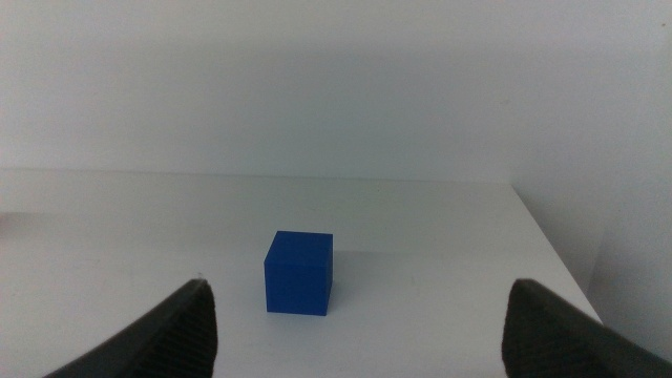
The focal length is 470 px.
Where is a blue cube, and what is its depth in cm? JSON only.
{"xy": [299, 257], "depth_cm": 38.0}
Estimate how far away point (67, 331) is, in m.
0.375
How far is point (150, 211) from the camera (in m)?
0.564
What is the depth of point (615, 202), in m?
0.658
